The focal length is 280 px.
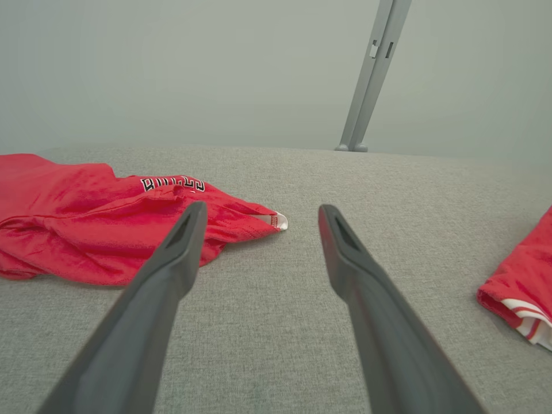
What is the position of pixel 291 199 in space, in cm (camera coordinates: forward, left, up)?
(32.2, -1.6, 0.9)

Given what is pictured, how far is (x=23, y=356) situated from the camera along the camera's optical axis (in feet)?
0.522

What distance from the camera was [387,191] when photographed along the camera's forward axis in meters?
0.361

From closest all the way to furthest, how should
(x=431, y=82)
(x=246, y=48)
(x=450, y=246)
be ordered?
(x=450, y=246), (x=246, y=48), (x=431, y=82)

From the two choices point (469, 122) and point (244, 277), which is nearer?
point (244, 277)

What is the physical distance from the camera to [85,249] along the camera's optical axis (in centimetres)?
20.1

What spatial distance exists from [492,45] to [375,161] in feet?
1.832

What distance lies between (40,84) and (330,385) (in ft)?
2.219

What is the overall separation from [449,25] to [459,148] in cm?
34.9

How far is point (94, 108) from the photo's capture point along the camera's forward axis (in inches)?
21.40

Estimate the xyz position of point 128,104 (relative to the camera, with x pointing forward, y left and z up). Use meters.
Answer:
(0.561, 0.312, 0.216)

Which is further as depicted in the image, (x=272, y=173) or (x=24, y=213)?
(x=272, y=173)

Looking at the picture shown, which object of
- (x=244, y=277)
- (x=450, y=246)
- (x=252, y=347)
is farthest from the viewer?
(x=450, y=246)

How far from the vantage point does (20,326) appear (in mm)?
172

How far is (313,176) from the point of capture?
36.8 cm

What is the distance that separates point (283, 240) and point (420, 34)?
66.8 centimetres

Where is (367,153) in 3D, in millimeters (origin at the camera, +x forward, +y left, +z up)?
(444, -139, 82)

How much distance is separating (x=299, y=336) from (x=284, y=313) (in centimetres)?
1.9

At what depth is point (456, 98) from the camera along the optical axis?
0.762 meters

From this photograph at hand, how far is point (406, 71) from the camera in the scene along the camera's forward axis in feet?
2.314

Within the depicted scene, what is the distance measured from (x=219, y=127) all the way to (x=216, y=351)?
55.6 cm

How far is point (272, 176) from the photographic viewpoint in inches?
14.02

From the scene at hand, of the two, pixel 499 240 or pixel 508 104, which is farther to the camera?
pixel 508 104
